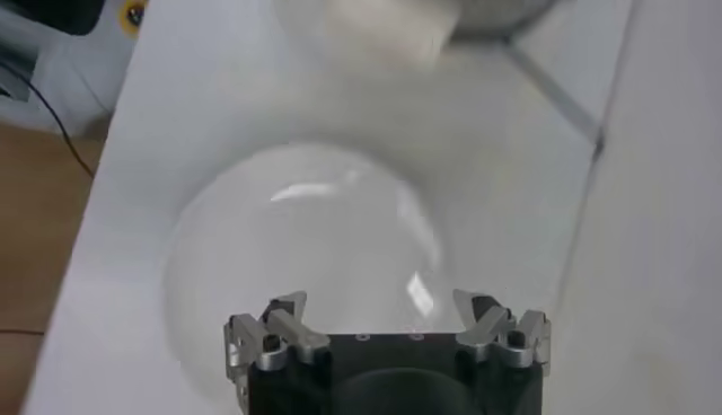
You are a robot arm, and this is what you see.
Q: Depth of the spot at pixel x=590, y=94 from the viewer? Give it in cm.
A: Looks like 52.4 centimeters.
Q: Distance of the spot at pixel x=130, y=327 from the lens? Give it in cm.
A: Looks like 37.8 centimeters.
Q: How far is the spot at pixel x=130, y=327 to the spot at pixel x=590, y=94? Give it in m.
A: ~0.649 meters
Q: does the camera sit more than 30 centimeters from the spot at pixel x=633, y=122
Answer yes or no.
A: yes
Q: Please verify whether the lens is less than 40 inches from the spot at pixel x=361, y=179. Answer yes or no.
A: yes
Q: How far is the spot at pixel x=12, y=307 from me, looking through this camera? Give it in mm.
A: The camera is 1008 millimeters from the spot at pixel x=12, y=307.
